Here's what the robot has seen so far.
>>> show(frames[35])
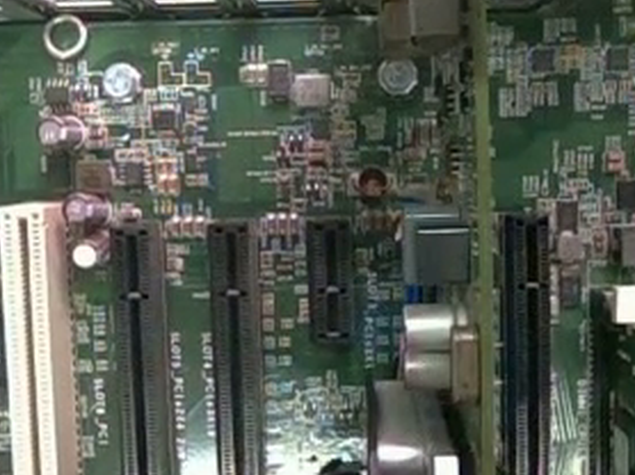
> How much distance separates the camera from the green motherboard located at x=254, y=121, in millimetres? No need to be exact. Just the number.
191
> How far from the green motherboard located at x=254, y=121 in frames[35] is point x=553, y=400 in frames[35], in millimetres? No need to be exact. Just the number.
88
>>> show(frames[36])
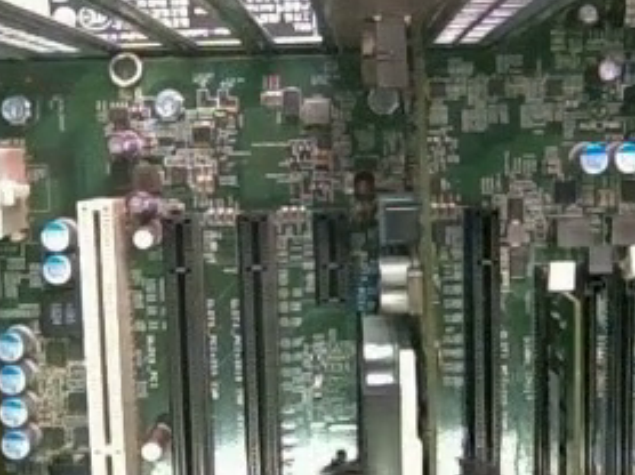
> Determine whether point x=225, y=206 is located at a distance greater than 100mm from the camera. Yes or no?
yes
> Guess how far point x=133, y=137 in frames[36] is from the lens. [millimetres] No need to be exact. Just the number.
245
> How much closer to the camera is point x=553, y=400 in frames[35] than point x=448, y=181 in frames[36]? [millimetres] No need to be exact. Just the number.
52
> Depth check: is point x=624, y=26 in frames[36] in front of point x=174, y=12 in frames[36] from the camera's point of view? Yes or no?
no
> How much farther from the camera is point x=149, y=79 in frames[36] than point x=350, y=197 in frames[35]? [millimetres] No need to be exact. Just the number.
54
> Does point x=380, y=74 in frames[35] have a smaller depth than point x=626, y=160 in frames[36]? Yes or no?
yes
